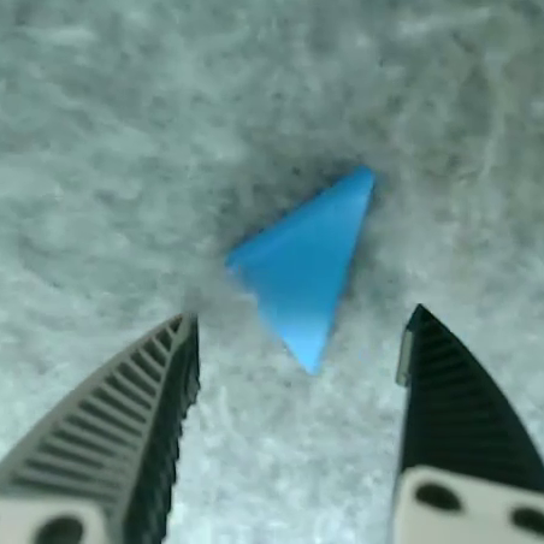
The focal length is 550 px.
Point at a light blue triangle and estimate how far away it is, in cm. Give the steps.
Location: (294, 264)
Edge pixels: (247, 242), (347, 273)
Span in the image = sqrt((347 - 247)^2 + (273 - 242)^2) = 105 px
True span: about 2.3 cm
Depth = focal length * true span / span in the image = 550 * 2.3 / 105 = 12.0 cm
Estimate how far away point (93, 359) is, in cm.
13.3
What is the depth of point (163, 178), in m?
0.115
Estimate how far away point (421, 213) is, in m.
0.121
